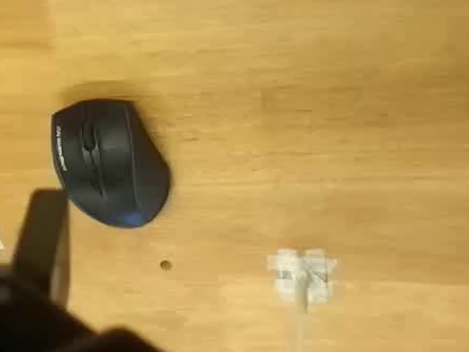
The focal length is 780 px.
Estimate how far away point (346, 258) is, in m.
0.543
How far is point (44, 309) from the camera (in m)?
0.111
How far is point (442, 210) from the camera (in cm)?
50.7
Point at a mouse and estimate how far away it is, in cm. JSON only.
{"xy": [112, 170], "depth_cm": 51.3}
